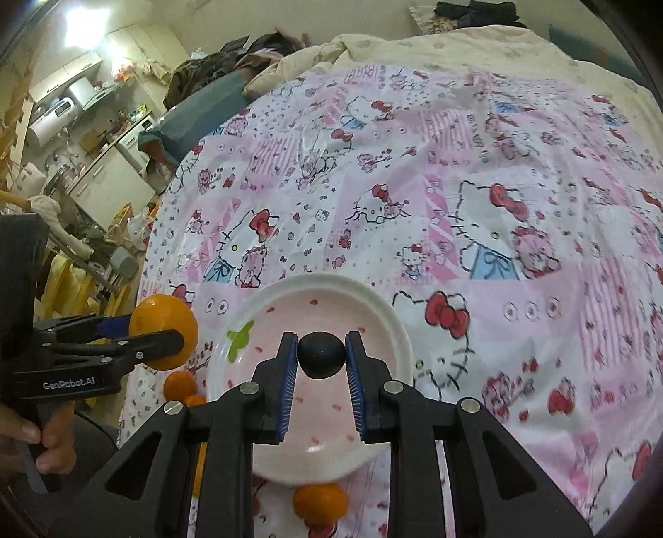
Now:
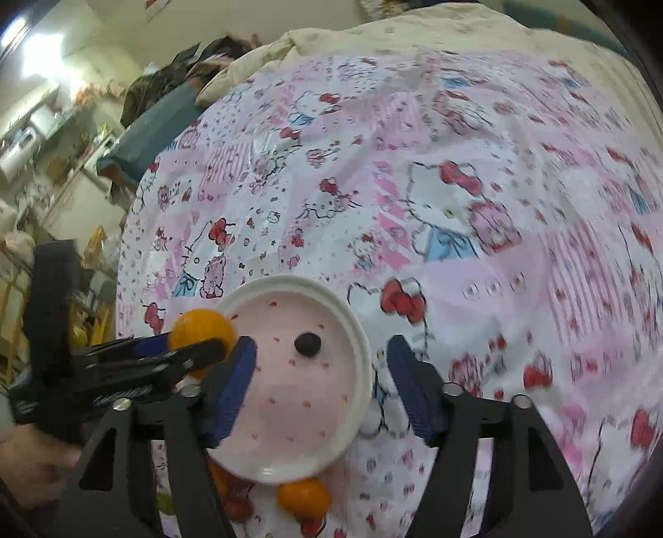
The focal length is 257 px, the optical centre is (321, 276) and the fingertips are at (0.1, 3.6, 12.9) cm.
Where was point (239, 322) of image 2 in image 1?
[275, 316]
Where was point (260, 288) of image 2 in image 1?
[300, 284]
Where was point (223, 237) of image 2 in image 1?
[266, 228]
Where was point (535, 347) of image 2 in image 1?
[562, 373]
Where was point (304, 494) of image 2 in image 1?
[323, 499]
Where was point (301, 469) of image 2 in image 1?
[324, 472]
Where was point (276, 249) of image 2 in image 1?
[322, 247]
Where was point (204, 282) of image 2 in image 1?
[240, 270]
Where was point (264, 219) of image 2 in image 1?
[311, 216]
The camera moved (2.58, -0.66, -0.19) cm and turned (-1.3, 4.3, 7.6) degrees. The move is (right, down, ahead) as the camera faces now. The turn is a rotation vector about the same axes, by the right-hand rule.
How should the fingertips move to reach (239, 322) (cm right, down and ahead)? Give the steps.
Match in image 1: (275, 316)
Lens distortion: too large to triangulate
Estimated depth ~ 26.5 cm
Right of the camera ~ -8.9 cm
Down from the camera ~ 5.0 cm
Offset = (right, down, depth) - fingertips = (-8.9, 5.0, 26.5) - (0.1, 3.6, 12.9) = (-9.0, 1.4, 13.6) cm
Would closing now pinch that exact spot? no
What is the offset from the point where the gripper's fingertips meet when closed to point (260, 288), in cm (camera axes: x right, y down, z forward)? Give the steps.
Match in image 1: (300, 284)
Lens distortion: too large to triangulate
Estimated depth ~ 26.3 cm
Right of the camera ~ -6.4 cm
Down from the camera ~ 1.3 cm
Offset = (right, down, depth) - fingertips = (-6.4, 1.3, 26.3) - (0.1, 3.6, 12.9) = (-6.5, -2.3, 13.4) cm
Would closing now pinch that exact spot? no
